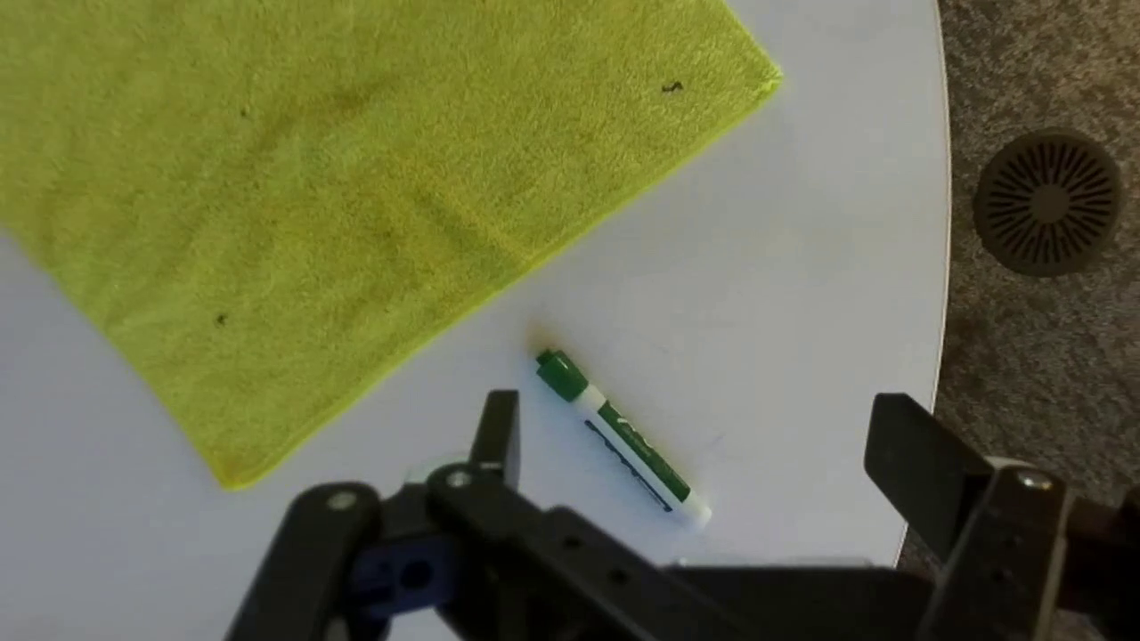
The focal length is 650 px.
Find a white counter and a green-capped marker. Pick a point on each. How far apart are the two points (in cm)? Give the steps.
White counter: at (802, 259), depth ≈ 33.6 cm
Green-capped marker: at (631, 447), depth ≈ 33.5 cm
Offset across the image ≈ 13.1 cm
Depth offset = 33.6 - 33.5 = 0.1 cm
Distance = sqrt(offset across the image^2 + depth offset^2) = sqrt(13.1^2 + 0.1^2) = 13.1 cm
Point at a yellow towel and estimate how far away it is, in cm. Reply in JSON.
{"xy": [355, 197], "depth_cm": 34.3}
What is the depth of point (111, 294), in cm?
36.0
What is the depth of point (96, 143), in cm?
35.1
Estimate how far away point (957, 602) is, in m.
0.078
